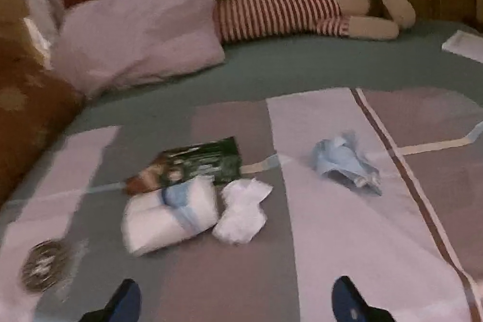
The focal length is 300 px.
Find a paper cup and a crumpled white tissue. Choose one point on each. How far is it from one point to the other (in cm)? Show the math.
Paper cup: pixel (171, 224), depth ≈ 26.4 cm
Crumpled white tissue: pixel (243, 214), depth ≈ 27.3 cm
Offset across the image ≈ 6.6 cm
Depth offset = 27.3 - 26.4 = 0.9 cm
Total distance = √(offset across the image² + depth offset²) = √(6.6² + 0.9²) = 6.7 cm
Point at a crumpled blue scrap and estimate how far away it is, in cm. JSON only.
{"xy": [343, 161], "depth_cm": 28.0}
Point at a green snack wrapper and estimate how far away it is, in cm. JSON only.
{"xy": [200, 166], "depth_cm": 32.3}
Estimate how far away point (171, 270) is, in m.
0.270
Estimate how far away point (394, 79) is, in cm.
48.7
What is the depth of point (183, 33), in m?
0.675
